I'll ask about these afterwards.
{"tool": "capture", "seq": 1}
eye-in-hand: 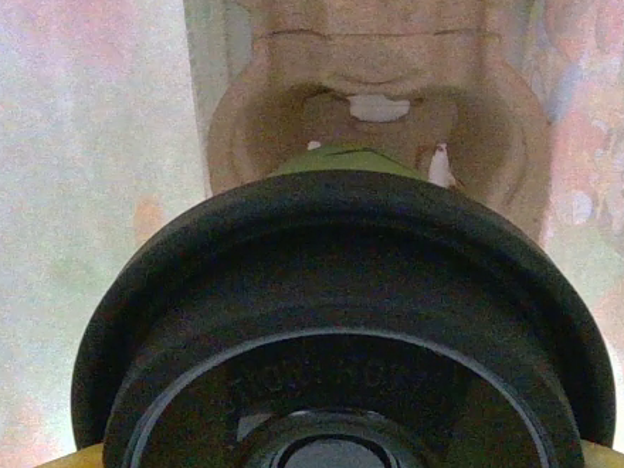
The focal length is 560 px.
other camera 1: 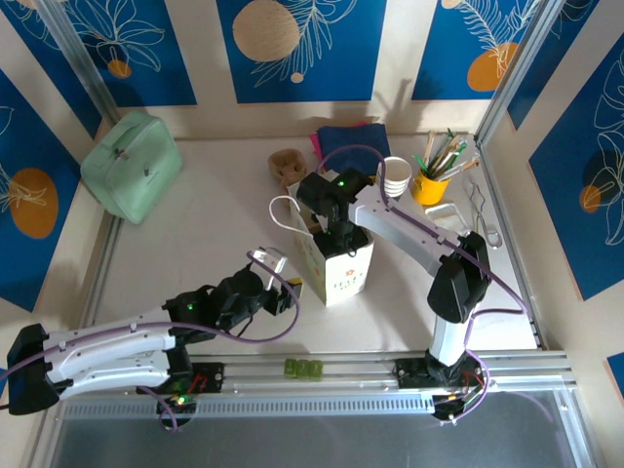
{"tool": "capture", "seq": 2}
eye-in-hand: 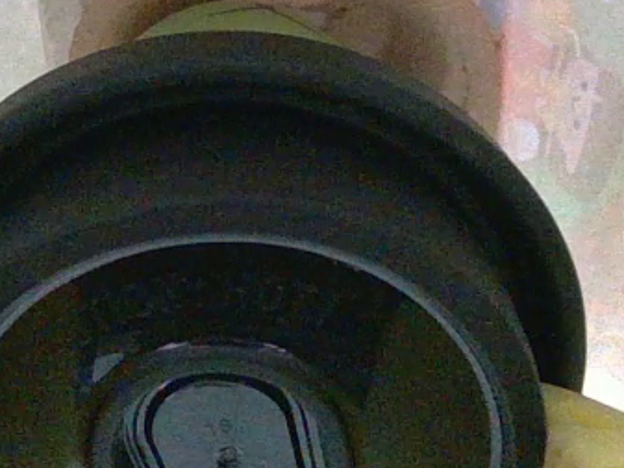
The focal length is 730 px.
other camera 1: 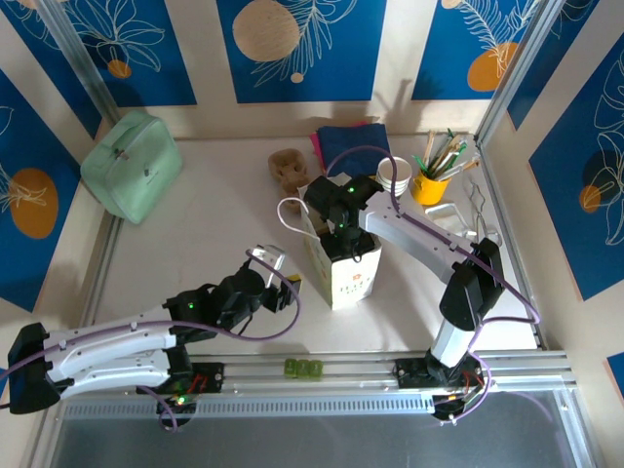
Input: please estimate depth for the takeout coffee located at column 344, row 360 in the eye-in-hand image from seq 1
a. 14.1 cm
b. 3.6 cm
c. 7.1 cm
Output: c
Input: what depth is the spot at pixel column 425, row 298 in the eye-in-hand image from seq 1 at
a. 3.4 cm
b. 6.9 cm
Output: b
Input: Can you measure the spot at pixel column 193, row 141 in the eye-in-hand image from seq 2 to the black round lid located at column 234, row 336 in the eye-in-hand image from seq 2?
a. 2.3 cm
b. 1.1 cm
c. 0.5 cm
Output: a
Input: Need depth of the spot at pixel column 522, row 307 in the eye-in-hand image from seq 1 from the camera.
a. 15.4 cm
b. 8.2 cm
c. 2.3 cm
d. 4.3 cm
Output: b
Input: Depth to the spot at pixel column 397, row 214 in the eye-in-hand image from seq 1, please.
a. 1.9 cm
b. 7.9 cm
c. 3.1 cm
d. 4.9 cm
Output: b
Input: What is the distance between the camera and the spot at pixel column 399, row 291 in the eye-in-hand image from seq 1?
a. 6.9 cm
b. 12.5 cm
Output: a
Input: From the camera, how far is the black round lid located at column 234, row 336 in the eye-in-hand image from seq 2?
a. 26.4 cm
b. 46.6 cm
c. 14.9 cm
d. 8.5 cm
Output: d
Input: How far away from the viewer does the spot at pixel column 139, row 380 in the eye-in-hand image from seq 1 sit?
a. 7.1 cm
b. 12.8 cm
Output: a
